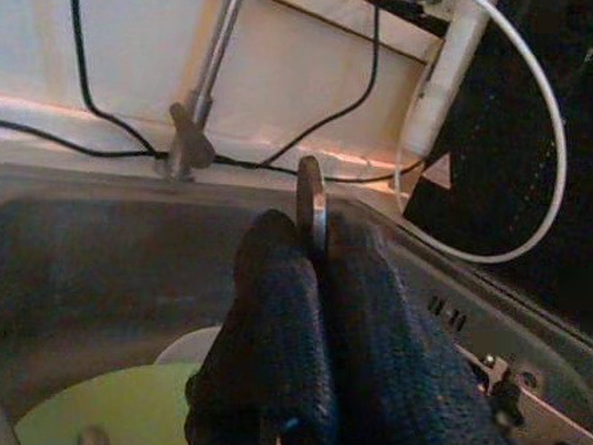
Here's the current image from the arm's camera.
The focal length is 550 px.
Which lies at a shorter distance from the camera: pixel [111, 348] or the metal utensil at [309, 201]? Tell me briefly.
The metal utensil at [309, 201].
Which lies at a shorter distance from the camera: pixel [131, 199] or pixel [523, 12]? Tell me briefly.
pixel [131, 199]
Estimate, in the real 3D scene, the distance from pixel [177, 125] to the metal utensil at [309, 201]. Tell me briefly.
I'd say 423 millimeters.
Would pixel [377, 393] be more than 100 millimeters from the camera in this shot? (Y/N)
N.
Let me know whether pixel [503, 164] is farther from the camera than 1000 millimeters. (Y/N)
N.
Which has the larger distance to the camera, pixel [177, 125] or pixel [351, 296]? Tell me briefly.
I think pixel [177, 125].
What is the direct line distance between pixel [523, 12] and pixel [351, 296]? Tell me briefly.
628 millimeters
